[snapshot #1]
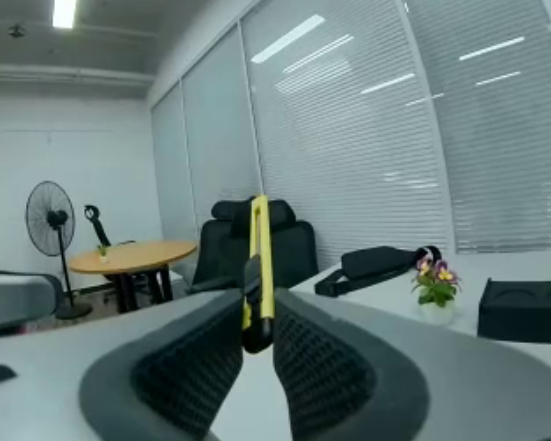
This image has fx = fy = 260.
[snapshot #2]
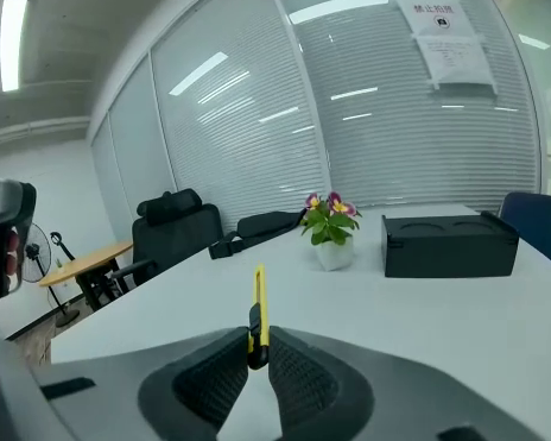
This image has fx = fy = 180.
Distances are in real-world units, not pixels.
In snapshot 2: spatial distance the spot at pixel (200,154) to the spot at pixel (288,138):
0.59 m.
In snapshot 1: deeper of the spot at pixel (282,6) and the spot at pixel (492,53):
The spot at pixel (282,6).
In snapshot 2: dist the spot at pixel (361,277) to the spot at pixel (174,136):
1.41 m.
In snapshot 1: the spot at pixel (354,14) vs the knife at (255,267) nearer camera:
The knife at (255,267).
